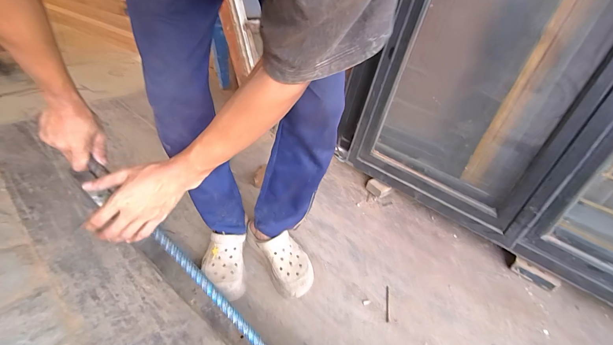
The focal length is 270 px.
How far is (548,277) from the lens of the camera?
797 millimetres

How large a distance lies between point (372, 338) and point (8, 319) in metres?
0.84

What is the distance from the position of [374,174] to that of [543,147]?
0.51 m

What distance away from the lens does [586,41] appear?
0.72 metres

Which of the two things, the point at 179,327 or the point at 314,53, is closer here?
the point at 314,53

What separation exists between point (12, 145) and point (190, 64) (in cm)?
123.6

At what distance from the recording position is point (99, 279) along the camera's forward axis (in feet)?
2.35

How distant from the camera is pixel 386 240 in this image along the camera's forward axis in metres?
0.91

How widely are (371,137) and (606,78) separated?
0.62 metres

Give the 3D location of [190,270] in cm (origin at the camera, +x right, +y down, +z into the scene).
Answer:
(-19.8, 16.9, 46.5)

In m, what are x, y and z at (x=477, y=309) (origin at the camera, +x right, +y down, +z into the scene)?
(0.473, 0.379, 0.750)

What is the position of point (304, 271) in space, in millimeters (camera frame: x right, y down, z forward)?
(-5, 265, 721)

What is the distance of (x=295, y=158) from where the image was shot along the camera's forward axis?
604 mm

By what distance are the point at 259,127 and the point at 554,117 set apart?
0.87 metres

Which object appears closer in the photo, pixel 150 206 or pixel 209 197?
pixel 150 206

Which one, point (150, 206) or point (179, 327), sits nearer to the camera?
point (150, 206)

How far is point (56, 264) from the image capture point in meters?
0.74

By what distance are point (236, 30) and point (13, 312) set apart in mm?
1144

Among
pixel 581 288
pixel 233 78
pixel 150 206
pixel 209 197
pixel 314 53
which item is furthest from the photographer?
pixel 233 78

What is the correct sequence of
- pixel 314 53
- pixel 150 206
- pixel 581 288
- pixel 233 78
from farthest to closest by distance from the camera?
1. pixel 233 78
2. pixel 581 288
3. pixel 150 206
4. pixel 314 53

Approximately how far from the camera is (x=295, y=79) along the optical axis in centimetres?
29.7

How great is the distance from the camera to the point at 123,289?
0.71m

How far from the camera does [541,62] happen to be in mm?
822
